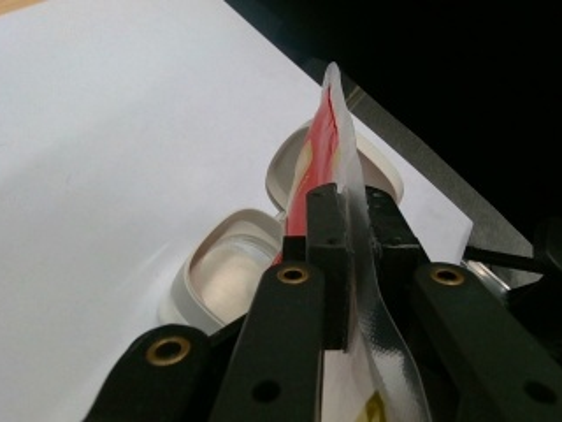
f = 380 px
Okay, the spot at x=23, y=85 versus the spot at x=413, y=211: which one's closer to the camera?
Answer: spot at x=23, y=85
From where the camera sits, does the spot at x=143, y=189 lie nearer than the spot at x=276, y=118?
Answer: Yes.
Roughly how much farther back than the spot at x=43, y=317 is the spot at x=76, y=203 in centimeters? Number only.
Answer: 4.0
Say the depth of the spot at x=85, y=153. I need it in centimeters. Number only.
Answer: 32.3
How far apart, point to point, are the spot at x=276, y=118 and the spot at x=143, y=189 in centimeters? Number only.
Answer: 16.8
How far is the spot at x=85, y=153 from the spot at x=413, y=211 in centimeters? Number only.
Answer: 34.2
